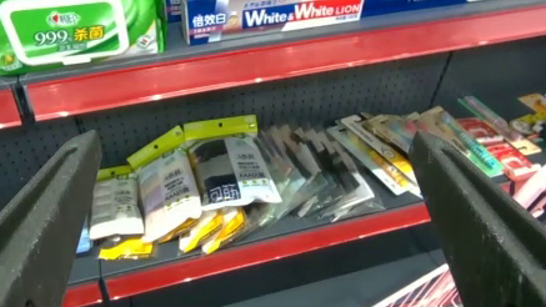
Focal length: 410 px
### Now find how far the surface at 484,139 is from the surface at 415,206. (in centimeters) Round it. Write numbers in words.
Twenty-eight centimetres

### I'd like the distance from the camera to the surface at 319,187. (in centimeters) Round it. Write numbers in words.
Eighty-one centimetres

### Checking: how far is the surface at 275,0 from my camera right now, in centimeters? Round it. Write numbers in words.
Forty-eight centimetres

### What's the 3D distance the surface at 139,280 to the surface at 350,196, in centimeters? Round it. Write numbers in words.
Forty-two centimetres

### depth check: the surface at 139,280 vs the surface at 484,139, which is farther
The surface at 484,139

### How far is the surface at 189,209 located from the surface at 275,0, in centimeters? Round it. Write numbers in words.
Thirty-nine centimetres

